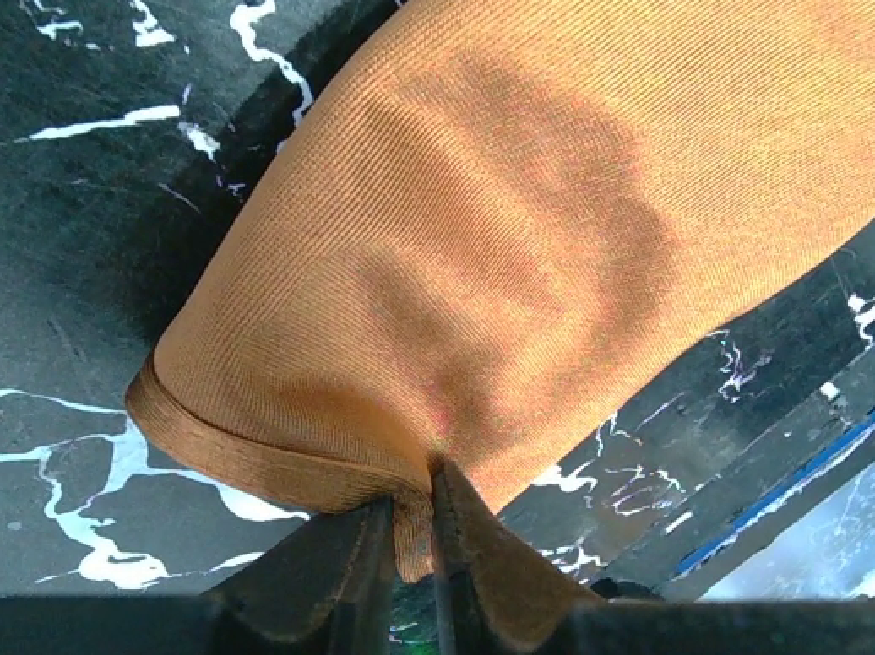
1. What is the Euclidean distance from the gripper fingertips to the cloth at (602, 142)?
About 74 millimetres from the cloth at (602, 142).
